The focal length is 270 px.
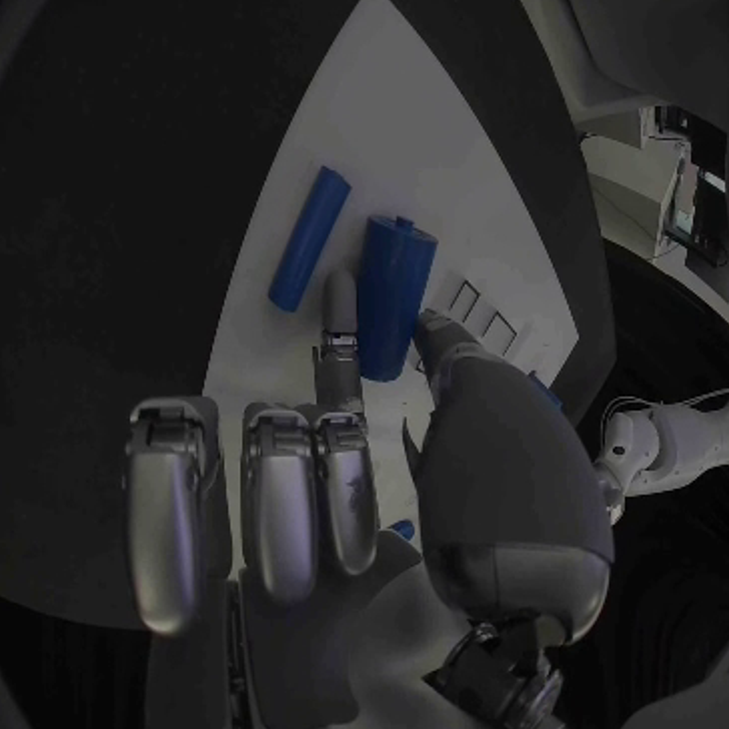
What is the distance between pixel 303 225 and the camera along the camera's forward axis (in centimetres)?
10.2

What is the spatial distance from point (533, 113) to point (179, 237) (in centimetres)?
21.4

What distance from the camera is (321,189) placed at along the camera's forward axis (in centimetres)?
9.7

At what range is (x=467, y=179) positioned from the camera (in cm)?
13.4

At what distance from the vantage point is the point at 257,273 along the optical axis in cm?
11.3

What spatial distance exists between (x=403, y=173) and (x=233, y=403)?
0.13 m

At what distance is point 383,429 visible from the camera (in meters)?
0.20

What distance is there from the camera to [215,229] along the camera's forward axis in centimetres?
9.8

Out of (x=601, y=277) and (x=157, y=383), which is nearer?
(x=157, y=383)

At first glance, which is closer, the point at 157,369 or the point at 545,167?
the point at 157,369

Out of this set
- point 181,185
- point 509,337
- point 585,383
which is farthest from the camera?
point 585,383

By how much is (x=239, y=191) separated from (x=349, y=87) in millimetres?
58

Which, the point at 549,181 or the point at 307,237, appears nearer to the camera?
the point at 307,237

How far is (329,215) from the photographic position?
0.10m

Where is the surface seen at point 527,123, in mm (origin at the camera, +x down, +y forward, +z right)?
(-130, 131, 106)

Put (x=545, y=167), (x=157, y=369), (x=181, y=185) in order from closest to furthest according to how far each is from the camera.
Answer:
(x=181, y=185) → (x=157, y=369) → (x=545, y=167)

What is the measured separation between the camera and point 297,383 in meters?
0.15

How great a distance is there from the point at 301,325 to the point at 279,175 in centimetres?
5.9

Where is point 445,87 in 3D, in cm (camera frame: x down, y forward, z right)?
(-11.3, 10.5, 3.9)

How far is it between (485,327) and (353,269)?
0.382 feet

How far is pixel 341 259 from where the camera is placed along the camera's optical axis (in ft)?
0.42

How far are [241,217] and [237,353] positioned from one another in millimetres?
53

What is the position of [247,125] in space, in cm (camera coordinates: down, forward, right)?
(-7.6, 8.5, -4.7)
